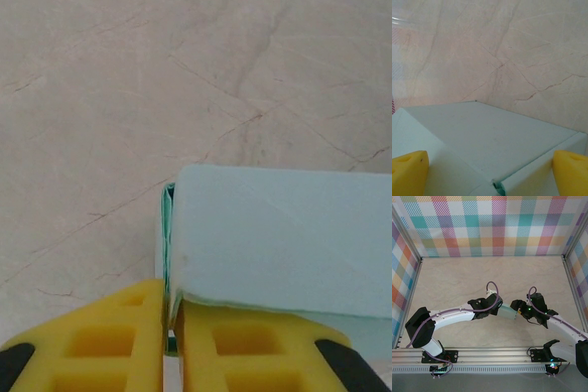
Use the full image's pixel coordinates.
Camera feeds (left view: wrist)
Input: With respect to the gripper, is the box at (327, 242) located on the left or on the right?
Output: right
